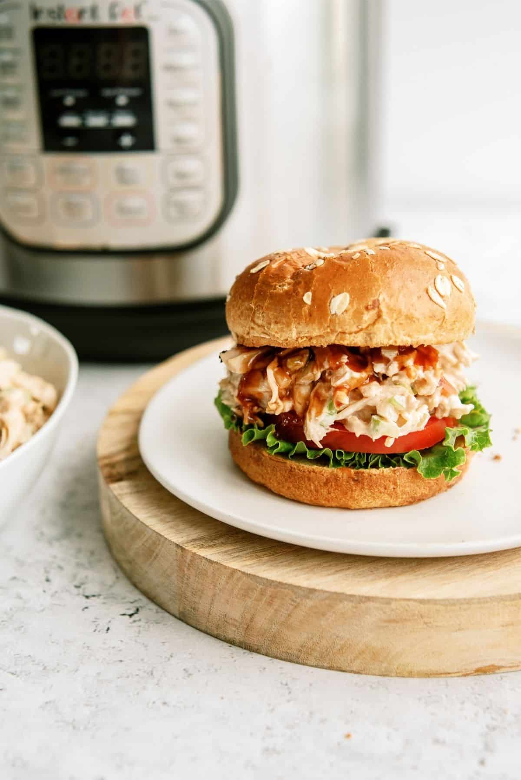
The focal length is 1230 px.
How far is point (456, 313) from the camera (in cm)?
50.5
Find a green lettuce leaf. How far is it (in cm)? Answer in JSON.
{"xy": [412, 459], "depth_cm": 50.8}
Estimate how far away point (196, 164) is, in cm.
66.3
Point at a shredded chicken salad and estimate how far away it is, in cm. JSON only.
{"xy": [349, 386], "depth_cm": 50.4}
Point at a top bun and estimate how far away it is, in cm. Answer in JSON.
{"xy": [352, 297], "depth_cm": 49.3}
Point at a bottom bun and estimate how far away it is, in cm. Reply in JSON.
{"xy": [337, 480], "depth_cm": 50.5}
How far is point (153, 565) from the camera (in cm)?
49.2
